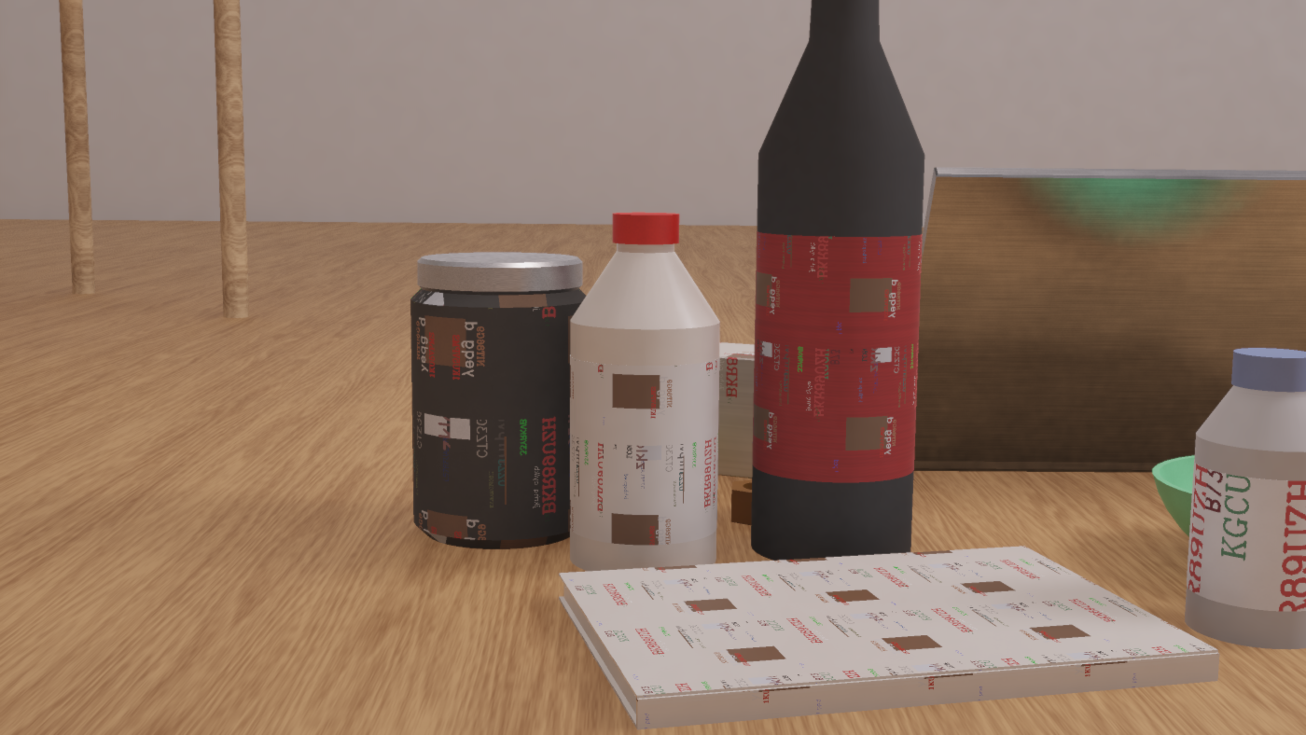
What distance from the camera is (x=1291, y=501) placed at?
1.826ft

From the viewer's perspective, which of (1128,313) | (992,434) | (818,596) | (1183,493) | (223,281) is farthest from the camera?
(223,281)

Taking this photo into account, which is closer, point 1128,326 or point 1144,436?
point 1128,326

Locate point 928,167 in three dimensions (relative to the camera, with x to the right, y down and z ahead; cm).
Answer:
(74.3, -53.9, 398.5)

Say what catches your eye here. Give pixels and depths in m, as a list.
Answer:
- book (866,635): 0.541 m
- bottle (644,408): 0.641 m

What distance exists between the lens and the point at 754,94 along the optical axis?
3.951 metres

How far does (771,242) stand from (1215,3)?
12.098ft

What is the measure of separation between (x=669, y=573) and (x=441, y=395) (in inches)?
5.71

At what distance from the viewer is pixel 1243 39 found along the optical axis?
3.950 meters

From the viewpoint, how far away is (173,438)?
37.74 inches

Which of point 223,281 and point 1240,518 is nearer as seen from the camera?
point 1240,518

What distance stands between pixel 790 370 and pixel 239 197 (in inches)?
44.26

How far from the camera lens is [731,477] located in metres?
0.860

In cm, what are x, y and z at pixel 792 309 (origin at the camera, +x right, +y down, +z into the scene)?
(6.2, -2.6, 66.1)

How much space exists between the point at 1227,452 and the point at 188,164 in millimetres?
3735

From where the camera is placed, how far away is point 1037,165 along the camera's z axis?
3989mm

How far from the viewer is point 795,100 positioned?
26.06 inches

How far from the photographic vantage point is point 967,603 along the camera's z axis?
582mm
